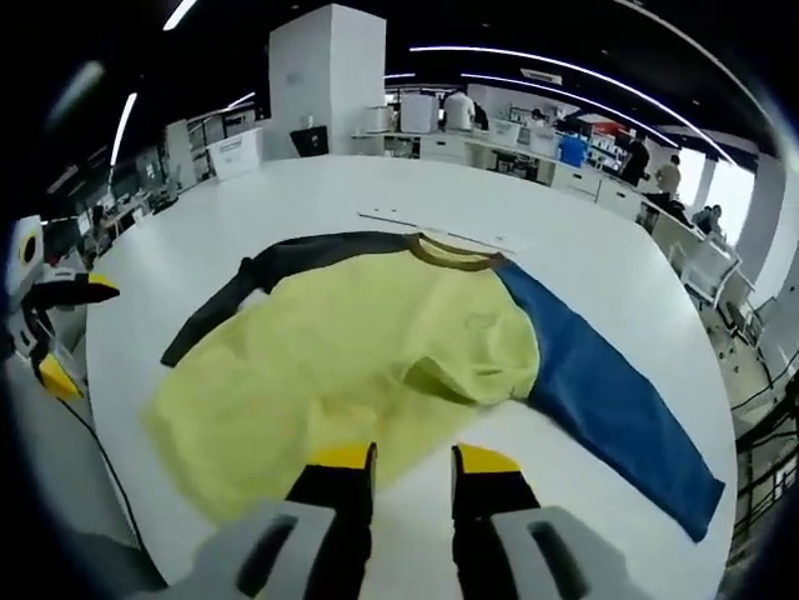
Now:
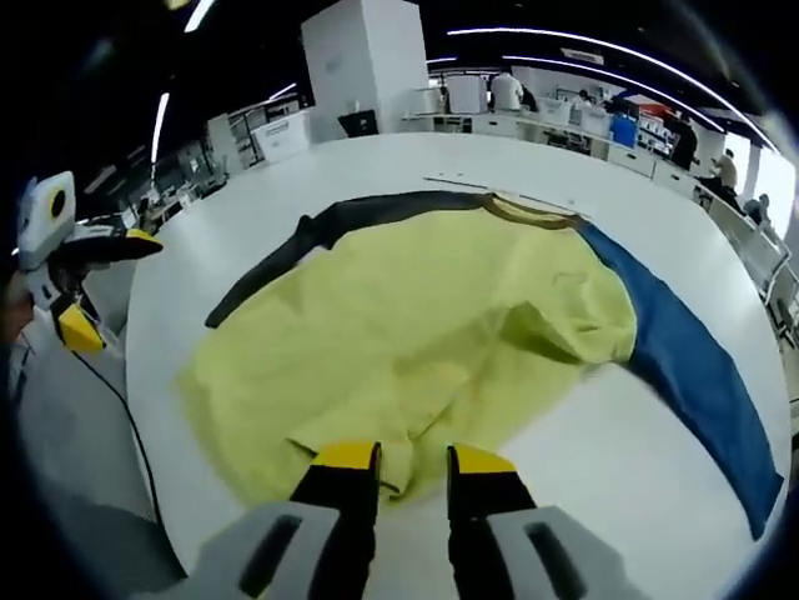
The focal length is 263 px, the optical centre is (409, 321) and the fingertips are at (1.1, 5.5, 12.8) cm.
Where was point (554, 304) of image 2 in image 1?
[461, 348]
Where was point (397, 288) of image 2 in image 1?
[323, 336]
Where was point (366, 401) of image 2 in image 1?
[298, 436]
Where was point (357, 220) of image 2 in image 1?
[293, 264]
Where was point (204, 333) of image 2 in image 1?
[162, 371]
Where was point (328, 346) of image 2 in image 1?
[267, 390]
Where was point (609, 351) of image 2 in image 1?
[508, 391]
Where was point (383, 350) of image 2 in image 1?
[311, 392]
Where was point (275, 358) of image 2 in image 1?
[225, 399]
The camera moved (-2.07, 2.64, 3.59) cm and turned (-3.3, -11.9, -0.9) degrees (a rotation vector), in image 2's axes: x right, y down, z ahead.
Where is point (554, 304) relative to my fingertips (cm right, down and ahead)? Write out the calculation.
In image 1: (461, 348)
Lens distortion: too large to triangulate
Estimated depth ≈ 18.2 cm
Right of the camera ≈ 11.3 cm
Down from the camera ≈ -1.3 cm
Offset = (right, down, depth) − fingertips = (11.3, -1.3, 18.2) − (1.1, 5.5, 12.8) = (10.2, -6.8, 5.4) cm
Between the fingers? no
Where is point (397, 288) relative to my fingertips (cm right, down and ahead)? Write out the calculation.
In image 1: (323, 336)
Lens distortion: small
With the camera's turn undone = (323, 336) rotated by (3.3, 11.9, 0.9) degrees = (380, 320)
Disparity in y = 320 − 288 = 32 px
Pixels from centre = 320 − 321 = -1 px
Depth = (focal length × move down − pixels from centre × move ahead) ÷ disparity = (263 × 2.64 − (-1) × 3.59) ÷ 32 = (694.32 − (-3.59)) ÷ 32 = 697.91 ÷ 32 = 21.8 cm
Right of the camera = (x − centre x) × depth ÷ focal length = (397 − 409) × 21.8 ÷ 263 = -1.0 cm
Down from the camera = (y − centre y) × depth ÷ focal length = (288 − 321) × 21.8 ÷ 263 = -2.7 cm
Offset = (right, down, depth) − fingertips = (-1.0, -2.7, 21.8) − (1.1, 5.5, 12.8) = (-2.1, -8.2, 9.0) cm
Between the fingers? no
